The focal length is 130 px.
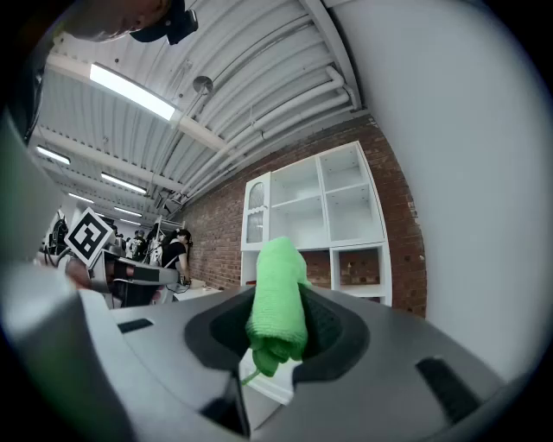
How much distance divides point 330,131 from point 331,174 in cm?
65.1

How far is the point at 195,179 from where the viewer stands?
221.3cm

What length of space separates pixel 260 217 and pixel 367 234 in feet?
2.60

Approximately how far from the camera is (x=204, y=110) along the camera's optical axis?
1312 millimetres

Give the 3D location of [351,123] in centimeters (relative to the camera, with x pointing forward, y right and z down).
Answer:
(110.6, 78.2, -105.4)

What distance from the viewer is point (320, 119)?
3.822 ft

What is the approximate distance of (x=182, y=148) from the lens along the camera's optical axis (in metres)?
1.90

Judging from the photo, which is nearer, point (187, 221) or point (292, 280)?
point (292, 280)

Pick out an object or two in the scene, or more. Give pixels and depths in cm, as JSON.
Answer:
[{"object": "folded green cloth", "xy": [278, 302], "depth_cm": 7.7}]

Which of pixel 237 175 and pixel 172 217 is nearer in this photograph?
pixel 237 175

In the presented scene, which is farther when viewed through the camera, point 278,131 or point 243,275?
point 278,131

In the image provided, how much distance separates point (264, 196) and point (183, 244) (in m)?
1.28

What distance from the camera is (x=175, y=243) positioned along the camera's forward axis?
4.336ft

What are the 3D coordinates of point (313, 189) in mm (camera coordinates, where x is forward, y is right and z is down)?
(1089, 299, -270)

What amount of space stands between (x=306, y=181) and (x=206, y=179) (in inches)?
76.37

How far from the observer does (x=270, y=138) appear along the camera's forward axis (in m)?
1.49

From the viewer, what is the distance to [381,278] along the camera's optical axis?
1.992 feet

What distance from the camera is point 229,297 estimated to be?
0.07 meters
